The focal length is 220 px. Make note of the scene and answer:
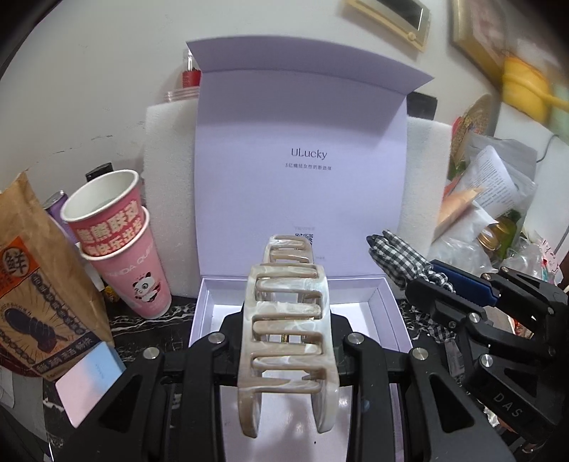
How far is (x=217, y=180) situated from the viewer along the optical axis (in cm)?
19.9

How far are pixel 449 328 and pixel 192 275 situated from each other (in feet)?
0.86

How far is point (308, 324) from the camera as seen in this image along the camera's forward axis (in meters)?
0.08

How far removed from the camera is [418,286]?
0.11m

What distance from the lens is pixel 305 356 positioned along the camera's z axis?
0.217 feet

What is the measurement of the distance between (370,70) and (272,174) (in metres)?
0.14

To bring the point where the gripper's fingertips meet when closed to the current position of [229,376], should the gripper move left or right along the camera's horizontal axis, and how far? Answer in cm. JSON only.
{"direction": "left", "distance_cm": 1.9}

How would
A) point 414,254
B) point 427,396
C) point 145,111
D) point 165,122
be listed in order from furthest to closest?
point 145,111, point 165,122, point 414,254, point 427,396

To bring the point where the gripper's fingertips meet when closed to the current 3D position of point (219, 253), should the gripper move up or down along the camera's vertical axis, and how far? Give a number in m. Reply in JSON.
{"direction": "up", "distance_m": 0.021}

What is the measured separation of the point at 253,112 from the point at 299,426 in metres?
0.32

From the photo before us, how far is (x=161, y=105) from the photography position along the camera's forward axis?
0.17 m

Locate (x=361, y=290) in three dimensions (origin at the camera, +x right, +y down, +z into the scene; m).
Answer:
(0.100, 0.065, 0.263)

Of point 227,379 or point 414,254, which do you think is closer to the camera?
point 227,379

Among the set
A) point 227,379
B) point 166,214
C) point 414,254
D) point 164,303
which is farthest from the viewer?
point 164,303

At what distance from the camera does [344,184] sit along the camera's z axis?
0.21m

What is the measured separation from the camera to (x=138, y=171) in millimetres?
339

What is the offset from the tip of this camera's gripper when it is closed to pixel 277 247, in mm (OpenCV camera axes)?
(-3, -30, 8)

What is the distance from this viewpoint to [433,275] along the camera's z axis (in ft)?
0.38

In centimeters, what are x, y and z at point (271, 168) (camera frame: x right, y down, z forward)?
(-1.1, -6.8, 19.9)

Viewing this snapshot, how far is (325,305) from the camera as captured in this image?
8.4 centimetres

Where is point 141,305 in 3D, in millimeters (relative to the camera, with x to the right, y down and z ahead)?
(-168, 77, 211)

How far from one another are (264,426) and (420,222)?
28.9 cm

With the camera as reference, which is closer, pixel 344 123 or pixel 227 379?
pixel 227 379

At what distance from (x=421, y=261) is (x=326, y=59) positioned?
18.6cm

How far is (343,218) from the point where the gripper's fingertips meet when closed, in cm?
12.3

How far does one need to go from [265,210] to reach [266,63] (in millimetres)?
149
